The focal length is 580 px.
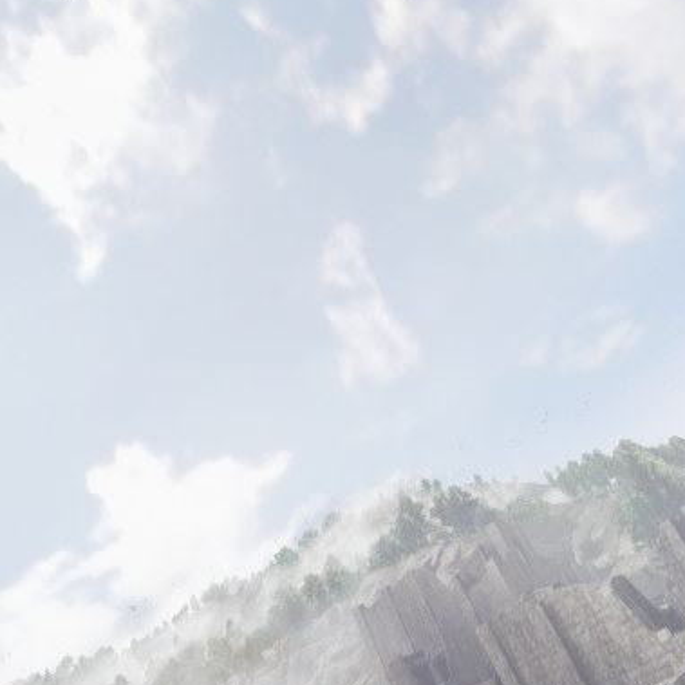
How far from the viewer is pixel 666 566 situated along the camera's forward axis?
118 feet

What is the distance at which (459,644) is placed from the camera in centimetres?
5578

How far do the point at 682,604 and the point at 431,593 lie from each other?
3381cm

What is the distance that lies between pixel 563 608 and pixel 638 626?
4564 mm

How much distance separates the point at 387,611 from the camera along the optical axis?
6792cm

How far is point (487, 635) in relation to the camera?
36589 mm

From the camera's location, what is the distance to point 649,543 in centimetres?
6502

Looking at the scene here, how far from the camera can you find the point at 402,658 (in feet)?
181

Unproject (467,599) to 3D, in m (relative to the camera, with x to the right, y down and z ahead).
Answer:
(13.81, 27.75, 61.59)

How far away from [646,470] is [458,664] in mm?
33890

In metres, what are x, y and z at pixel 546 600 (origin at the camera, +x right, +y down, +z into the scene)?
(12.05, 15.08, 32.95)

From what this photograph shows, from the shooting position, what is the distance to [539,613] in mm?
32949

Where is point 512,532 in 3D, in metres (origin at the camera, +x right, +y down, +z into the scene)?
(20.74, 22.89, 68.09)

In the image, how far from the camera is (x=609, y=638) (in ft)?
97.1

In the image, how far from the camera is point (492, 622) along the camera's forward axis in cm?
3659

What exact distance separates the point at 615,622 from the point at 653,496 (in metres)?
44.1
